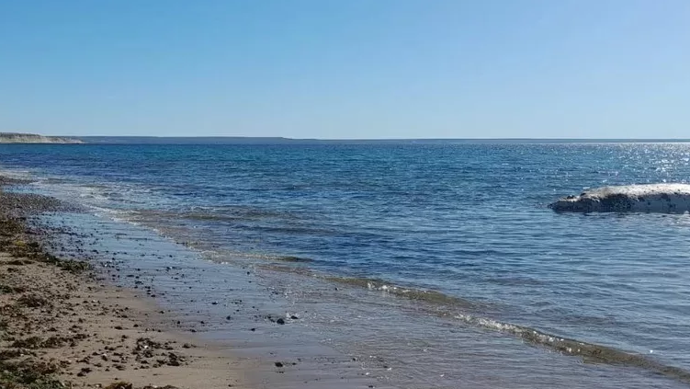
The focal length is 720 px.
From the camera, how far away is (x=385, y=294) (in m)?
11.6

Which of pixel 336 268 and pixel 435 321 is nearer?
pixel 435 321

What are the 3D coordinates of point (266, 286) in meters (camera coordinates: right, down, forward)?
(-1.31, 1.54, 11.92)

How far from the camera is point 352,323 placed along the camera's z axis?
9.55 metres

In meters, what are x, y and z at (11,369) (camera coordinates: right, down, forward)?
(-3.13, 1.64, 6.44)

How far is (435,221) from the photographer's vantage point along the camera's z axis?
915 inches

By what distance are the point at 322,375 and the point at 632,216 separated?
21637 mm

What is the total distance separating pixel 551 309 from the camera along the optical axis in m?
10.7

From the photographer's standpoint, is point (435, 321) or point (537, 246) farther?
point (537, 246)

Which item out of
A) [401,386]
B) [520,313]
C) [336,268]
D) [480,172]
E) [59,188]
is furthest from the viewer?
[480,172]

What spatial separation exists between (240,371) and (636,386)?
13.0 ft

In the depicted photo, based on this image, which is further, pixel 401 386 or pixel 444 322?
pixel 444 322

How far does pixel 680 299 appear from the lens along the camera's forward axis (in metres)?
11.6

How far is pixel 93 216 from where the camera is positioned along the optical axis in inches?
856

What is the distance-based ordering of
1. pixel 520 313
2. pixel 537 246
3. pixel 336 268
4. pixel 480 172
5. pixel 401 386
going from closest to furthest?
pixel 401 386 < pixel 520 313 < pixel 336 268 < pixel 537 246 < pixel 480 172

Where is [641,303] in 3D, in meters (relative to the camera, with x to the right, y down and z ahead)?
(4.52, 1.68, 11.34)

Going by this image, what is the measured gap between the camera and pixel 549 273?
1377cm

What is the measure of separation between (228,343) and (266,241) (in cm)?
983

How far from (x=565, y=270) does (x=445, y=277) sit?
250cm

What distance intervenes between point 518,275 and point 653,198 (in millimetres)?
17467

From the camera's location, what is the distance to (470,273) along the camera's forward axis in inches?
538

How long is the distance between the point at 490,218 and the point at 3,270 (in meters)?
16.7

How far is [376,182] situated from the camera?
4514 centimetres
